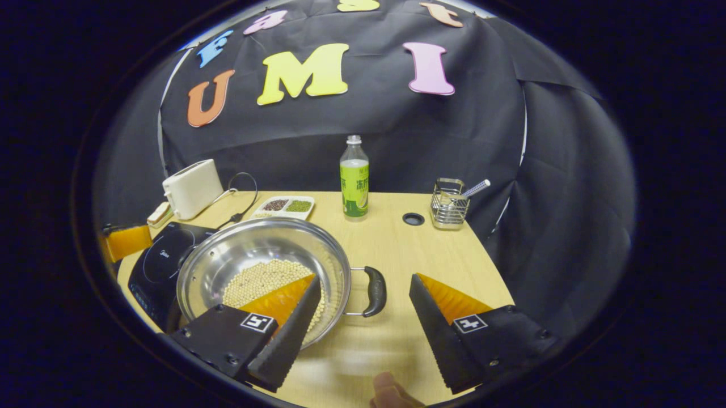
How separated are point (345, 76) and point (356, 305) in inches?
28.71

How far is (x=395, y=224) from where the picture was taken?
0.426 m

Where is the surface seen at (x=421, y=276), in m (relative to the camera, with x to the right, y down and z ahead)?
(0.046, 0.063, 0.133)

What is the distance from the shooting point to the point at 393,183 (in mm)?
690

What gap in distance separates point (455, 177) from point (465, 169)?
0.193 ft

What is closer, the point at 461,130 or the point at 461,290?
the point at 461,290

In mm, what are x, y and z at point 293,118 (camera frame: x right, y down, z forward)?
(-259, -369, 556)

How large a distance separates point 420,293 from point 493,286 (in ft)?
0.803

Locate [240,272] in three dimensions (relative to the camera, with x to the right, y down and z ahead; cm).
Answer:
(-22.7, 13.3, 25.9)

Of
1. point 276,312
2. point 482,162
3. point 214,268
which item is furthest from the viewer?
point 482,162

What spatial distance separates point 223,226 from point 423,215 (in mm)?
544

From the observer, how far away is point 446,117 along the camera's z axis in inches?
21.01

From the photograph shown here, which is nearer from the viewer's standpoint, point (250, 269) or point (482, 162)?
point (250, 269)

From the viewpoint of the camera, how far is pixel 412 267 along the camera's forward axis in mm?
304

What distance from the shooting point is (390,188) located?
2.299ft

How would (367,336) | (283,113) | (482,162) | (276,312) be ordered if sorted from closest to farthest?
(276,312) → (367,336) → (283,113) → (482,162)

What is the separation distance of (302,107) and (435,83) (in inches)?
19.21

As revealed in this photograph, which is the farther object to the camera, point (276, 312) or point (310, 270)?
point (310, 270)

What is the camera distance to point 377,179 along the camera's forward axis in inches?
26.89

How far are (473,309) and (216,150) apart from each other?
930 mm

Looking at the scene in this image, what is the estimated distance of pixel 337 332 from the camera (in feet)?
0.630

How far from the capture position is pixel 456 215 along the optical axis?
0.380 metres

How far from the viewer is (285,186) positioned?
27.27 inches
